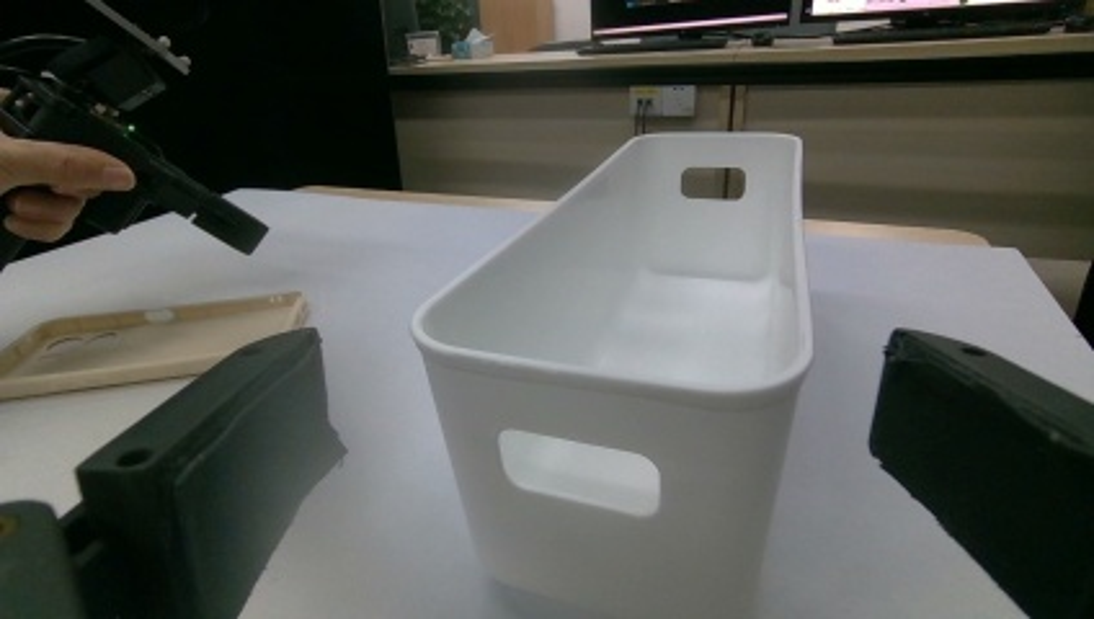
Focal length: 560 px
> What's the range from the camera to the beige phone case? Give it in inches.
Looks like 13.6 in.
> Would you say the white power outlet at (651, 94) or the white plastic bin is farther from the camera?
I'd go with the white power outlet.
